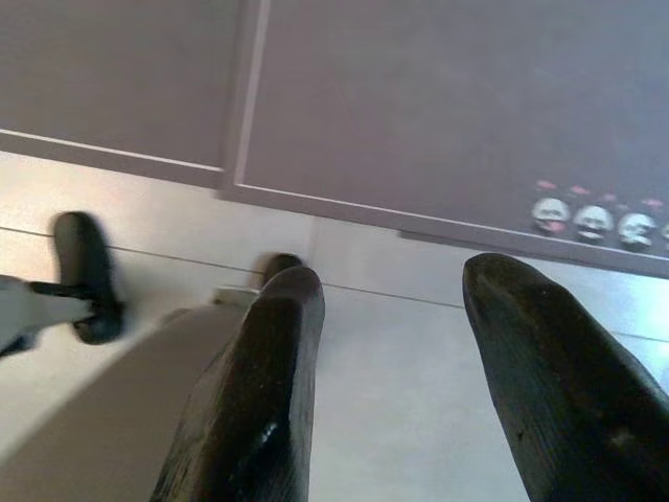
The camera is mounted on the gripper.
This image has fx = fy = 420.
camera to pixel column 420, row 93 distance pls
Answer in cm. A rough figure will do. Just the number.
62
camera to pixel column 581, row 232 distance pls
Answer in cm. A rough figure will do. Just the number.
63
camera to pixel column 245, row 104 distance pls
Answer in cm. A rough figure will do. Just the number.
61
